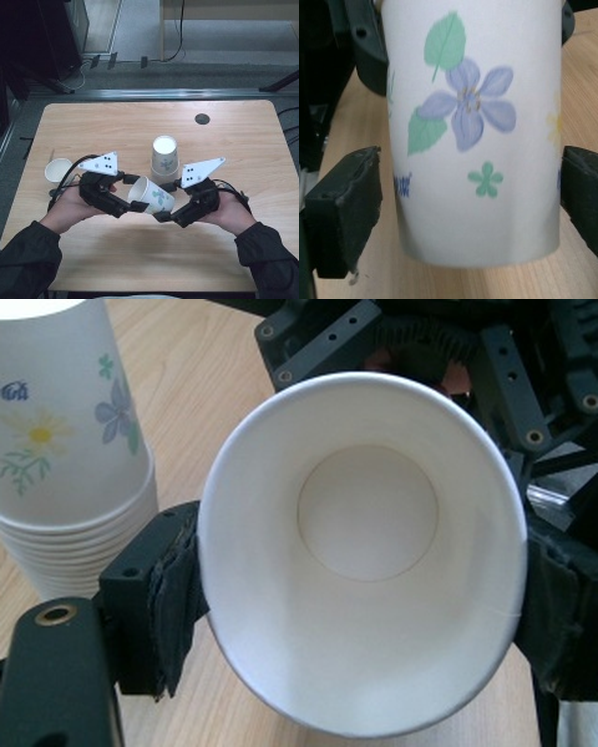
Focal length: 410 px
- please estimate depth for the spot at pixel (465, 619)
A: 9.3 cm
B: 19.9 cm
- A
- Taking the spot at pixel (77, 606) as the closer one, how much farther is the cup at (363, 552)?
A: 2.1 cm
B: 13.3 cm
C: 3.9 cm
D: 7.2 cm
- D
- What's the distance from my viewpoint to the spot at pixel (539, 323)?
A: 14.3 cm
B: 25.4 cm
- A
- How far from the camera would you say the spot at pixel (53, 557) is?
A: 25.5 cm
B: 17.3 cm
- B
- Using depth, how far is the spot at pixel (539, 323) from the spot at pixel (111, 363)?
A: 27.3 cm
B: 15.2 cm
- B
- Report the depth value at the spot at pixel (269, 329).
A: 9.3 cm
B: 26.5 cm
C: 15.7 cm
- C
